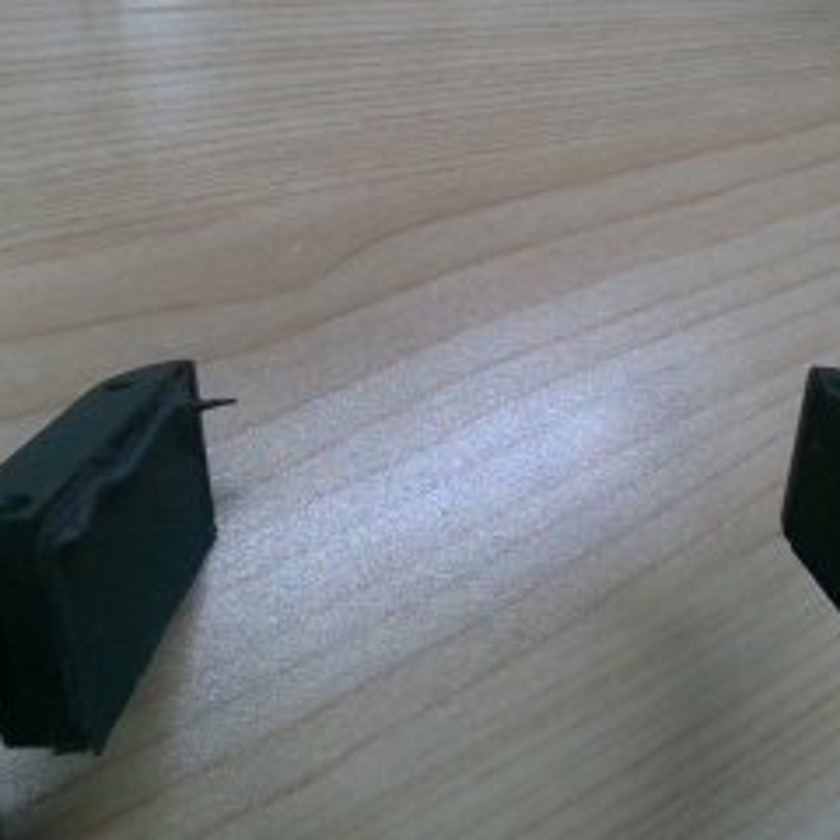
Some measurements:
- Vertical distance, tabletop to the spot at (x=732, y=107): 0 centimetres
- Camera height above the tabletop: 10 centimetres
